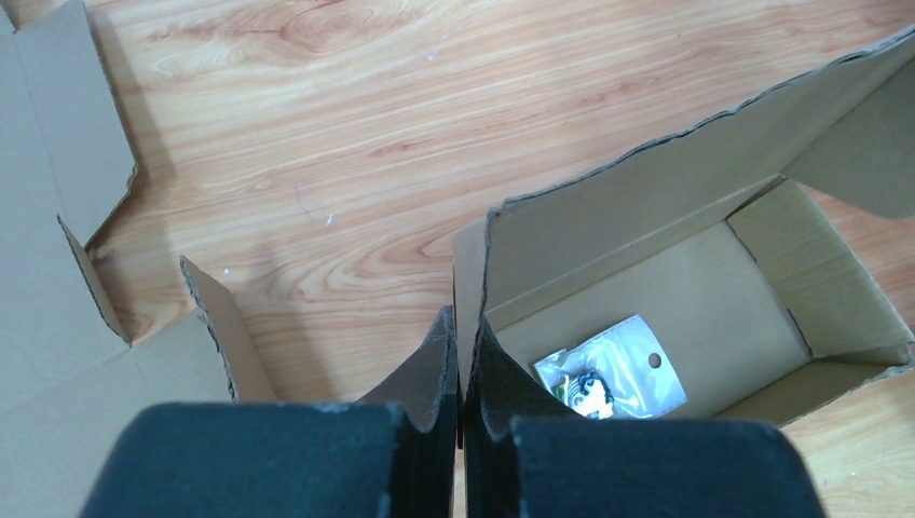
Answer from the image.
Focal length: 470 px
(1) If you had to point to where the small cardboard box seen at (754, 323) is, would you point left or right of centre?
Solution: Right.
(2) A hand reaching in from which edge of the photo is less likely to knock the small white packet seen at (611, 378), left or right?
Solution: Left.
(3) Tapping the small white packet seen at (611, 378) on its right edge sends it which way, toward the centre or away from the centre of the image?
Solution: Toward the centre.
